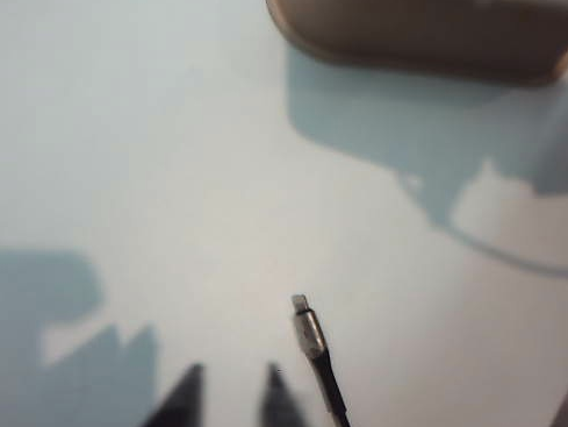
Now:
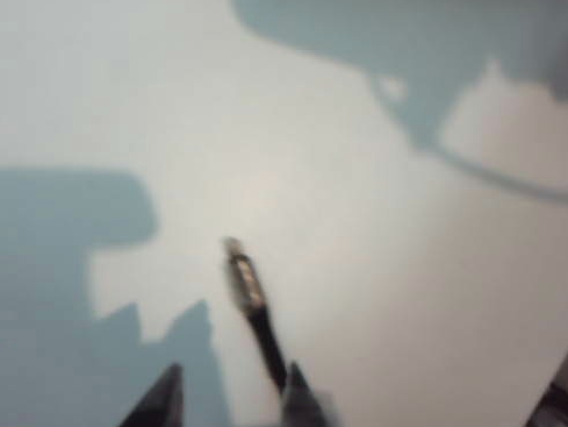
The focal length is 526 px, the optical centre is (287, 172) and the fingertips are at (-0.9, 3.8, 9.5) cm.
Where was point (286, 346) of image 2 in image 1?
[341, 384]
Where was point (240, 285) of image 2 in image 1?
[308, 333]
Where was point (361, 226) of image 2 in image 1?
[395, 290]
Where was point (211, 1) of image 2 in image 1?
[275, 112]
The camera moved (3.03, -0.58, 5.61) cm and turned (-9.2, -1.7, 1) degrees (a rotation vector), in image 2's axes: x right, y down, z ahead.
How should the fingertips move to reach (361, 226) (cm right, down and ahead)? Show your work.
Match in image 1: (395, 290)
Lens distortion: small
With the camera's turn undone = (395, 290) rotated by (9.2, 1.7, -1) degrees = (410, 202)
Shift in x = 410 − 361 = 49 px
Pixels from centre = 410 − 287 = 123 px
Depth = (focal length × move right − pixels from centre × move ahead) / shift = (526 × 3.03 − 123 × 5.61) / 49 = (1593.78 − 690.03) / 49 = 903.75 / 49 = 18.4 cm
Right of the camera = (x − centre x) × depth / focal length = (361 − 287) × 18.4 / 526 = 2.6 cm
Down from the camera = (y − centre y) × depth / focal length = (226 − 172) × 18.4 / 526 = 1.9 cm
From the fingertips = (right, down, depth) − fingertips = (2.6, 1.9, 18.4) − (-0.9, 3.8, 9.5) = (3.5, -1.9, 8.9) cm
Is that point where the fingertips would close? no
